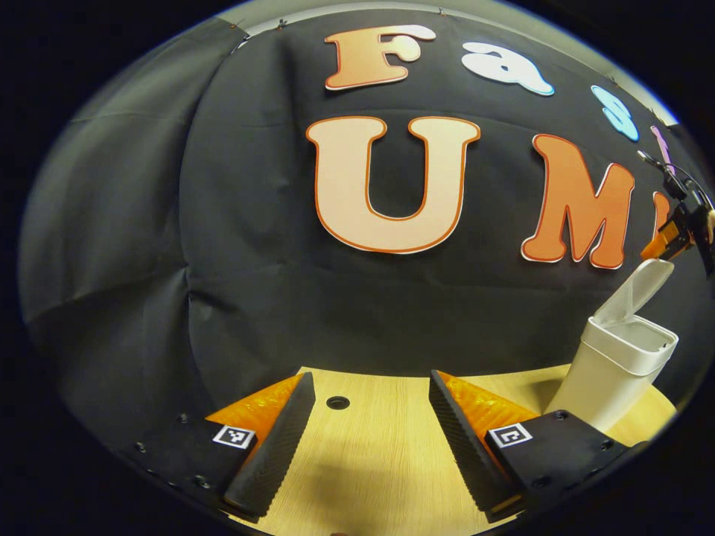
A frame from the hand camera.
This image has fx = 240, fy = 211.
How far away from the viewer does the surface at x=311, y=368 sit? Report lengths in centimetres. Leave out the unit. 64.9
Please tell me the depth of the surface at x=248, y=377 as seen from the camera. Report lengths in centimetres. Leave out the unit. 49.3
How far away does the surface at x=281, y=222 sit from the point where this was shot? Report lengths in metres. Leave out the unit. 0.493
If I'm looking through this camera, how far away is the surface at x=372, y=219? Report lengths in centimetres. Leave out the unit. 46.5
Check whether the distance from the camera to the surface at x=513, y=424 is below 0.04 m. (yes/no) No.
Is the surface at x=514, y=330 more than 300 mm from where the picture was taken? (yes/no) Yes.
